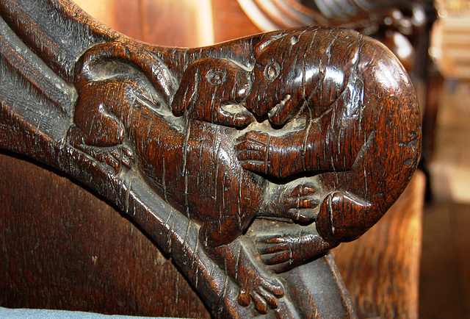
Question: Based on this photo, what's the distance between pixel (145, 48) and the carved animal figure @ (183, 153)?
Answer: Just about 6.1 cm.

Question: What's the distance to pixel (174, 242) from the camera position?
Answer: It's roughly 40.0 cm from the lens.

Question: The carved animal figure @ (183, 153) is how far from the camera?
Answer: The carved animal figure @ (183, 153) sits about 39.0 cm away.

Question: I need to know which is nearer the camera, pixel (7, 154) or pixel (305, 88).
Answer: Pixel (305, 88) is closest.

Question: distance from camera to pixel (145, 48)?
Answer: Close to 40.5 cm.

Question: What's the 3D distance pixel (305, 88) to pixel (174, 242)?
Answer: Around 10.5 cm, point to point.

